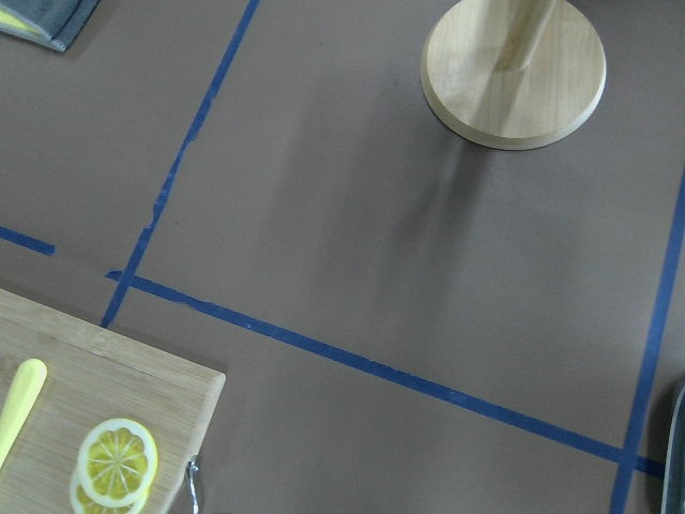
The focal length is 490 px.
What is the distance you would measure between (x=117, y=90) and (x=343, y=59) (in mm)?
209

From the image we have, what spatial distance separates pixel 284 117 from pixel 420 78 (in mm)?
122

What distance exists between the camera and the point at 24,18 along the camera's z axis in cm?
46.2

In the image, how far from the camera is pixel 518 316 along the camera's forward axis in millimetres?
371

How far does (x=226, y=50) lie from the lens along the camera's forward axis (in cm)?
45.2

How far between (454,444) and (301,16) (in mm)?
387

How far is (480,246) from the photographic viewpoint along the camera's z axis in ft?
1.27

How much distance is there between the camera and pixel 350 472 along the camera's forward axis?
0.36 m

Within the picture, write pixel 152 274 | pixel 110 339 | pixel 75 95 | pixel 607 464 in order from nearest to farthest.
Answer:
pixel 607 464
pixel 110 339
pixel 152 274
pixel 75 95

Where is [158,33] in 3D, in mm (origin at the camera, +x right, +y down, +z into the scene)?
(-173, -208, 464)

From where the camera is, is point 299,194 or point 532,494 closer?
point 532,494

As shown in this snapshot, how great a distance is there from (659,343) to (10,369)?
0.49 metres

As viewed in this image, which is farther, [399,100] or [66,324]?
[399,100]

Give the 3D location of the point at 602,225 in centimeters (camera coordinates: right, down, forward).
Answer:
(19.9, -2.3, 38.2)

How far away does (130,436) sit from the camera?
0.36 metres

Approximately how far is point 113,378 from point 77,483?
74mm

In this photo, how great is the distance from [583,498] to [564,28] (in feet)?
1.20

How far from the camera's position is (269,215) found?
1.343 ft

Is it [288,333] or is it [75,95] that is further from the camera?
[75,95]

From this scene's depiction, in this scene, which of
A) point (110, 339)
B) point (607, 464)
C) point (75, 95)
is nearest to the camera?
point (607, 464)

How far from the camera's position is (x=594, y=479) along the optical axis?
0.34m

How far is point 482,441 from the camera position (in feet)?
1.16

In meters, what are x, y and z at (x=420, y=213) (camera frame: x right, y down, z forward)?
(0.061, -0.034, 0.398)
